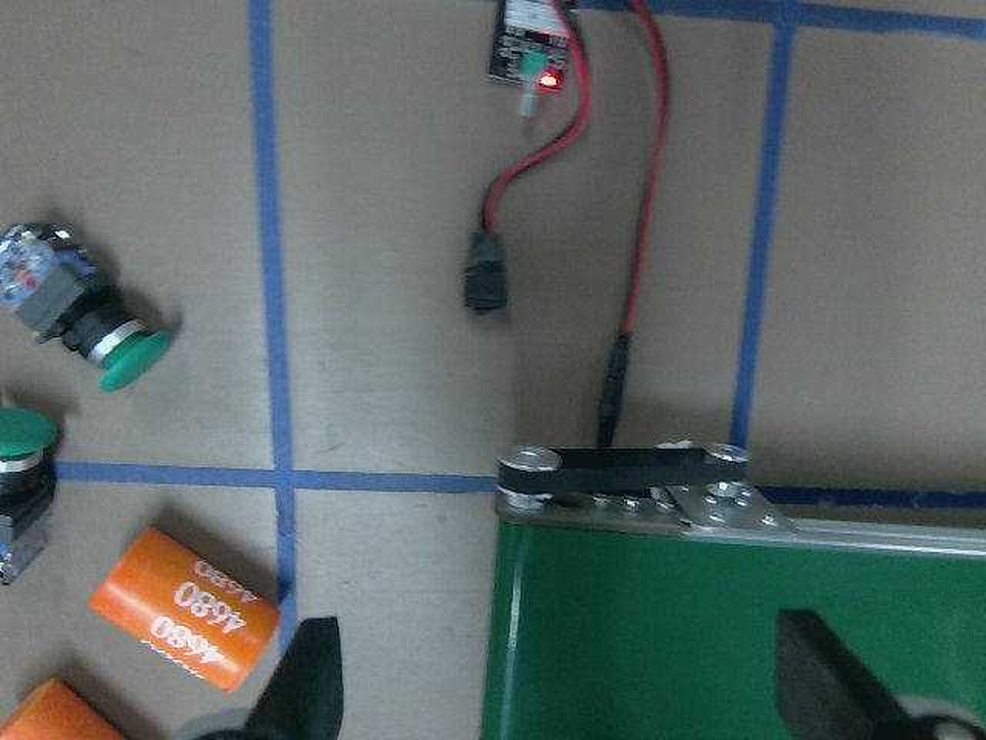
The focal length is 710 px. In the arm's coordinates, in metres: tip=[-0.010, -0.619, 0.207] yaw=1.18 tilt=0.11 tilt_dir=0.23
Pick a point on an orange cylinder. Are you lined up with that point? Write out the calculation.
Orange cylinder: at (162, 594)
Where the gripper would land: (497, 402)
Offset right in the picture ~ -0.166 m
Offset up in the picture ~ -0.081 m
Picture right, in the arm's axes = (cos(yaw), sin(yaw)) = (cos(1.18), sin(1.18)) = (0.381, 0.925)
Picture up, in the arm's axes = (-sin(yaw), cos(yaw)) = (-0.925, 0.381)
Move = offset right * picture right + offset up * picture up = -0.166 * (0.381, 0.925) + (-0.081) * (-0.925, 0.381) = (0.012, -0.184) m
New position = tip + move = (-0.010, -0.619) + (0.012, -0.184) = (0.002, -0.803) m
Length of the move = sqrt(0.012**2 + (-0.184)**2) = 0.184 m
Lined up (within 0.02 m)? 0.184 >= 0.02, so no
